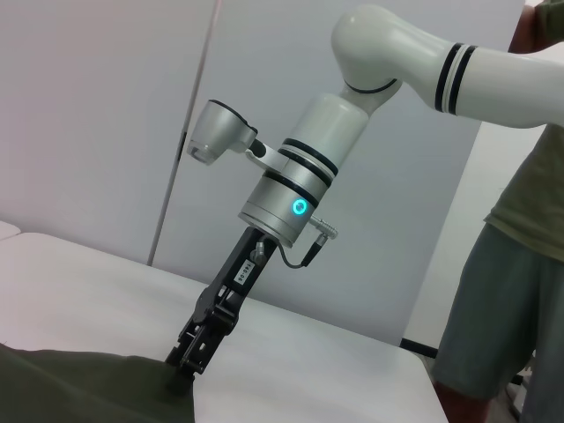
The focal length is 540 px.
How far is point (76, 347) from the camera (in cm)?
50.3
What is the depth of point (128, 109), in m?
0.748
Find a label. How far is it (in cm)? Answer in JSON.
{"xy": [248, 266], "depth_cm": 46.2}
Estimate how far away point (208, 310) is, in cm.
45.4
